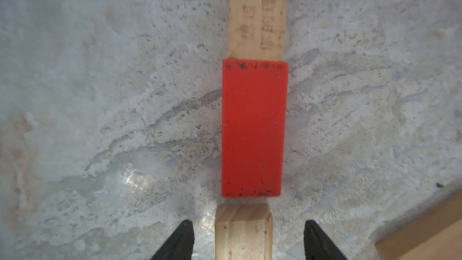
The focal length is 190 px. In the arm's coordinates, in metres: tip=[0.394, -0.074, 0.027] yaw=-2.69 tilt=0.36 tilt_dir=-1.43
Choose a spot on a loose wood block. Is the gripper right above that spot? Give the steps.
Loose wood block: pixel (442, 234)
Spot straight below the gripper: (250, 227)
Offset right in the picture ~ 0.112 m
Offset up in the picture ~ -0.013 m
Picture right, in the arm's axes = (cos(yaw), sin(yaw)) = (cos(-2.69), sin(-2.69)) = (-0.900, -0.436)
Picture up, in the arm's axes = (-sin(yaw), cos(yaw)) = (0.436, -0.900)
Move = offset right * picture right + offset up * picture up = 0.112 * (-0.900, -0.436) + (-0.013) * (0.436, -0.900) = (-0.106, -0.037) m
Target = tip + move = (0.394, -0.074) + (-0.106, -0.037) = (0.288, -0.111) m
Distance to move = sqrt((-0.106)**2 + (-0.037)**2) = 0.112 m
Lined up (within 0.02 m)? 0.112 >= 0.02, so no
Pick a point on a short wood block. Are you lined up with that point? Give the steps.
Short wood block: pixel (244, 243)
Spot straight below the gripper: (250, 227)
Offset right in the picture ~ -0.003 m
Offset up in the picture ~ -0.006 m
Picture right, in the arm's axes = (cos(yaw), sin(yaw)) = (cos(-2.69), sin(-2.69)) = (-0.900, -0.436)
Picture up, in the arm's axes = (-sin(yaw), cos(yaw)) = (0.436, -0.900)
Move = offset right * picture right + offset up * picture up = -0.003 * (-0.900, -0.436) + (-0.006) * (0.436, -0.900) = (0.000, 0.007) m
Target = tip + move = (0.394, -0.074) + (0.000, 0.007) = (0.394, -0.067) m
Distance to move = sqrt(0.000**2 + 0.007**2) = 0.007 m
Lined up (within 0.02 m)? 0.007 < 0.02, so yes
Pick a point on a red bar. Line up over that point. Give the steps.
Red bar: pixel (252, 127)
Spot straight below the gripper: (250, 227)
Offset right in the picture ~ 0.000 m
Offset up in the picture ~ 0.049 m
Picture right, in the arm's axes = (cos(yaw), sin(yaw)) = (cos(-2.69), sin(-2.69)) = (-0.900, -0.436)
Picture up, in the arm's axes = (-sin(yaw), cos(yaw)) = (0.436, -0.900)
Move = offset right * picture right + offset up * picture up = 0.000 * (-0.900, -0.436) + 0.049 * (0.436, -0.900) = (0.021, -0.044) m
Target = tip + move = (0.394, -0.074) + (0.021, -0.044) = (0.415, -0.118) m
Distance to move = sqrt(0.021**2 + (-0.044)**2) = 0.049 m
Already lined up (within 0.02 m)? 0.049 >= 0.02, so no
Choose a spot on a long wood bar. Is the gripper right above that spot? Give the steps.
Long wood bar: pixel (258, 4)
Spot straight below the gripper: (250, 227)
Offset right in the picture ~ 0.002 m
Offset up in the picture ~ 0.097 m
Picture right, in the arm's axes = (cos(yaw), sin(yaw)) = (cos(-2.69), sin(-2.69)) = (-0.900, -0.436)
Picture up, in the arm's axes = (-sin(yaw), cos(yaw)) = (0.436, -0.900)
Move = offset right * picture right + offset up * picture up = 0.002 * (-0.900, -0.436) + 0.097 * (0.436, -0.900) = (0.040, -0.088) m
Target = tip + move = (0.394, -0.074) + (0.040, -0.088) = (0.434, -0.162) m
Distance to move = sqrt(0.040**2 + (-0.088)**2) = 0.097 m
Lined up (within 0.02 m)? 0.097 >= 0.02, so no
